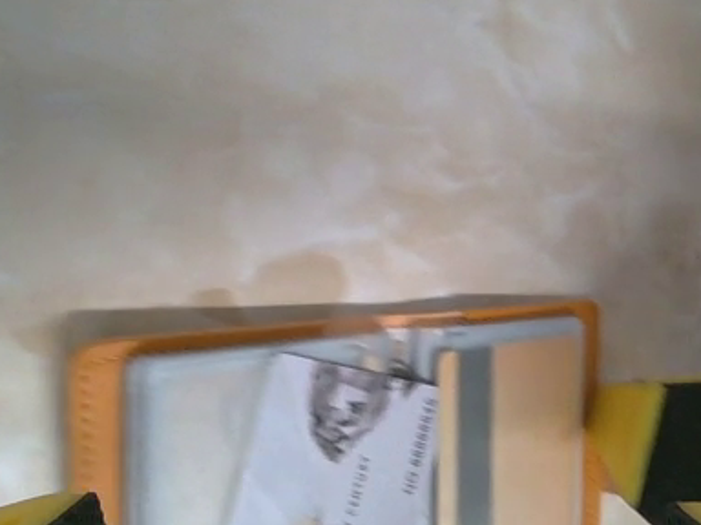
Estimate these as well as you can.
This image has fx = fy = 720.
Query: Check which of the spot at (426, 387) and the spot at (683, 257) is farther from the camera. Reply in plain English.
Result: Of the spot at (426, 387) and the spot at (683, 257), the one farther from the camera is the spot at (683, 257).
Query: Depth reading at the spot at (391, 305)? Reply in plain English.
Result: The picture puts the spot at (391, 305) at a depth of 18.9 centimetres.
Query: If I'm looking through this camera, how far away is the spot at (455, 505)? Reply in plain English.
Result: Measured from the camera, the spot at (455, 505) is 18.9 centimetres away.
Query: Estimate the distance between the camera and the spot at (661, 504). Reply in plain English.
Result: The scene depth at the spot at (661, 504) is 18.6 centimetres.
Query: In this picture, how far from the camera is the spot at (334, 115)? Reply in plain English.
Result: As far as I can tell, the spot at (334, 115) is 17.8 centimetres from the camera.
Query: So how far away from us is the spot at (490, 88) in this picture? Reply in plain English.
Result: Relative to the camera, the spot at (490, 88) sits at a depth of 20.2 centimetres.
